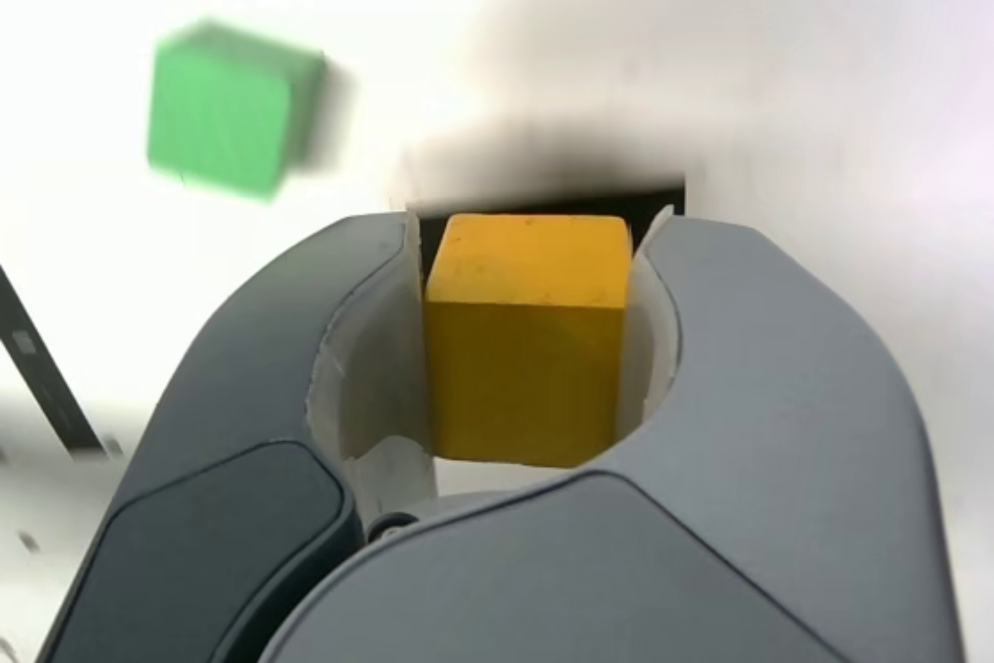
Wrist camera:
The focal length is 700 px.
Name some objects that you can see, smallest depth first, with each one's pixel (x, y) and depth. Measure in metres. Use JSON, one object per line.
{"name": "green cube", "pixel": [232, 109], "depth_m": 0.194}
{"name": "black strip", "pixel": [639, 208], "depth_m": 0.243}

